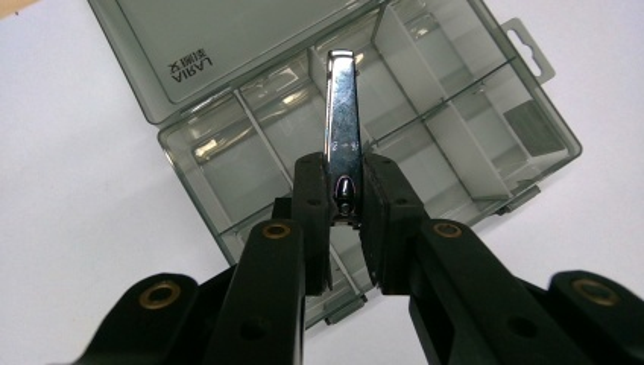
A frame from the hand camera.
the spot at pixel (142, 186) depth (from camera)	21.1 cm
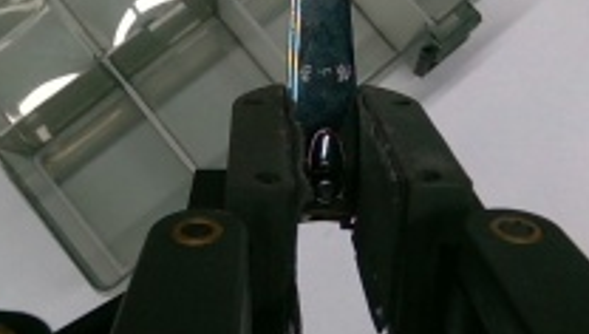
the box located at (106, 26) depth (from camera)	24.9 cm
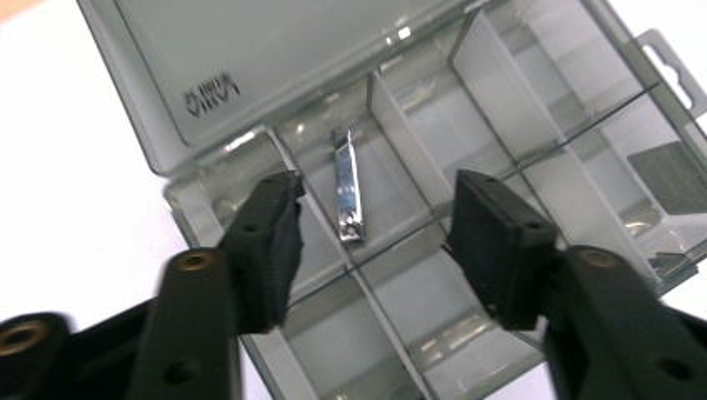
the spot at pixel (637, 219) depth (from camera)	17.6 cm
